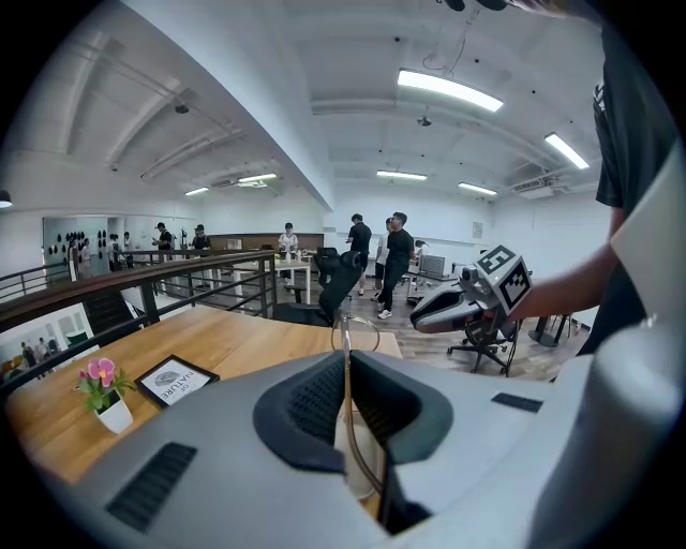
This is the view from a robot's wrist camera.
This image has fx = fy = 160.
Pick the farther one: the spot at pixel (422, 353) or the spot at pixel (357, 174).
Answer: The spot at pixel (357, 174) is the farther one.
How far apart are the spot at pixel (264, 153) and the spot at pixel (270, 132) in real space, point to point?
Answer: Estimated: 2.87 m.
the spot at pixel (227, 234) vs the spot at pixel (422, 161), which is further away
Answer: Farther: the spot at pixel (227, 234)
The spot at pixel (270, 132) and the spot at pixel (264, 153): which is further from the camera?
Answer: That would be the spot at pixel (264, 153).
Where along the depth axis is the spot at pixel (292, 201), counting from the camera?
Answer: About 4.64 m from the camera.
